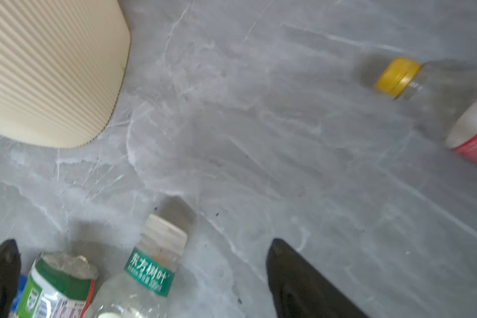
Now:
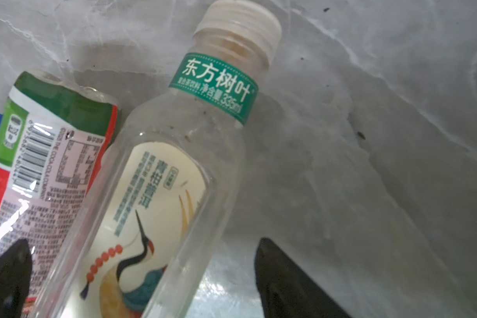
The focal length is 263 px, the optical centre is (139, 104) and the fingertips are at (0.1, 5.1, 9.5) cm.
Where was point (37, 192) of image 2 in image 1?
out of view
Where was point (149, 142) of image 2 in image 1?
[107, 312]
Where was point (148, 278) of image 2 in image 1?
out of view
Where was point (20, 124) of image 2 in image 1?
[37, 296]
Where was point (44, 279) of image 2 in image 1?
out of view
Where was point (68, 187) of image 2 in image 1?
out of view
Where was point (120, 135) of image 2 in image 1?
[93, 304]
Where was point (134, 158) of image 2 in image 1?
out of view
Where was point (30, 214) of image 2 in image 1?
out of view
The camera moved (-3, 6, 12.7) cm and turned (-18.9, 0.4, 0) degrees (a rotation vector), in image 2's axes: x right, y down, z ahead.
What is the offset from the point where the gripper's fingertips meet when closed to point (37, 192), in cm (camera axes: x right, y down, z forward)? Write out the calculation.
In image 1: out of view, so can't triangulate
Depth ≈ 12.3 cm
Right of the camera ≈ -4.8 cm
Down from the camera ≈ 3.8 cm
Offset = (right, down, depth) − fingertips = (-4.8, 3.8, 12.3) − (0.1, 5.1, 9.5) = (-4.9, -1.3, 2.8) cm
If I closed now, would that point be between the fingertips? no
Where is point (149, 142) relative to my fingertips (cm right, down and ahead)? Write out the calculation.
In image 1: (107, 312)
Lens distortion: small, but non-square pixels can throw off triangulation
Depth ≈ 10.9 cm
Right of the camera ≈ 0.4 cm
Down from the camera ≈ 1.4 cm
Offset = (right, down, depth) − fingertips = (0.4, 1.4, 10.9) − (0.1, 5.1, 9.5) = (0.3, -3.7, 1.4) cm
If I closed now, would that point be between the fingertips? no
